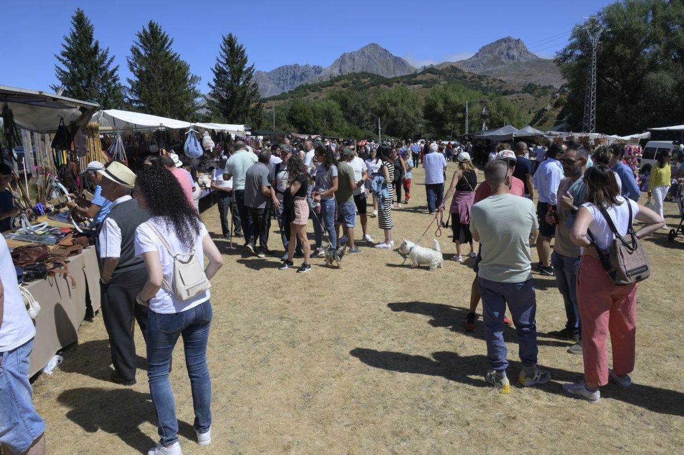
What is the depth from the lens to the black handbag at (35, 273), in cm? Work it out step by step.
Opposite edges: (23, 272), (48, 272)
Physical span parallel to the image plane ≈ 21.8 cm
Span in the image = 48 − 23 = 25 px
Focal length ≈ 450 px
Depth = focal length × physical span / span in the image = 450 × 21.8 / 25 = 392.4 cm
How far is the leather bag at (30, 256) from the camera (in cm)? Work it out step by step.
Opposite edges: (12, 258), (50, 251)
Physical span parallel to the image plane ≈ 36.4 cm
Span in the image = √((50 − 12)² + (258 − 251)²) = 39 px
Depth = focal length × physical span / span in the image = 450 × 36.4 / 39 = 420.0 cm
